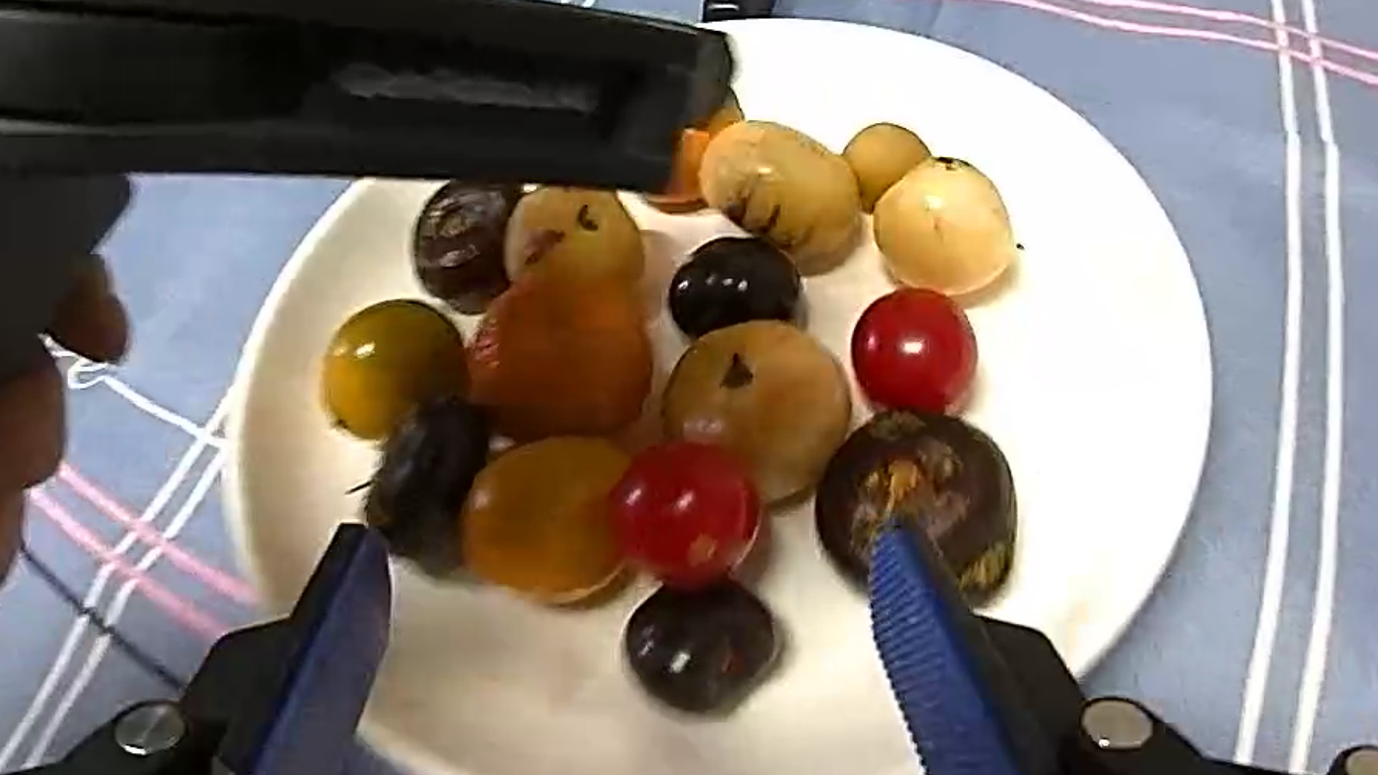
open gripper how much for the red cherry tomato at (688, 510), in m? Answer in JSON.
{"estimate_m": 0.030}
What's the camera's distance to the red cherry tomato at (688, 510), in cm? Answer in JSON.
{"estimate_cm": 18.2}
